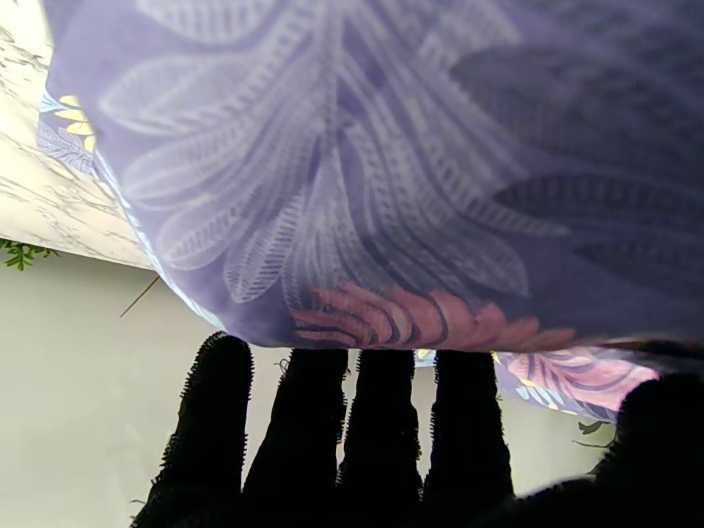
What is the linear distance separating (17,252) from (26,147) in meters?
0.358

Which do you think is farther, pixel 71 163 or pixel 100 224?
pixel 100 224

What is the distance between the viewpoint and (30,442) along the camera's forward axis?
440 millimetres

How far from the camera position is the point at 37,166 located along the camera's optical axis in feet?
0.903

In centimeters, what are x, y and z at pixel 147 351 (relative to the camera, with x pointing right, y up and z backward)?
(-25.6, -11.0, -50.9)

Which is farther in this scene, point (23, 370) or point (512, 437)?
point (512, 437)

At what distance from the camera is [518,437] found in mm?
674

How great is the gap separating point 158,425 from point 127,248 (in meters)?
0.213

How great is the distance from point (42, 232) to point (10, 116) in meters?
0.250

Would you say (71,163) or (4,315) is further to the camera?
(4,315)

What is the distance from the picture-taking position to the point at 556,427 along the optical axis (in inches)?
28.75

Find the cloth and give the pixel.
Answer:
(414,146)

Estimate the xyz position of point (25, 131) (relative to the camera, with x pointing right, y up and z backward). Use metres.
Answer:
(-0.189, 0.077, -0.235)

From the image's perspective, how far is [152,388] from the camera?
0.493 meters

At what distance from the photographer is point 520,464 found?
0.676 metres

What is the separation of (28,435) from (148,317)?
17.1 centimetres

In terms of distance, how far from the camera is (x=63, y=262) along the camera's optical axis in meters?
0.531

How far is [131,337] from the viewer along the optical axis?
511mm
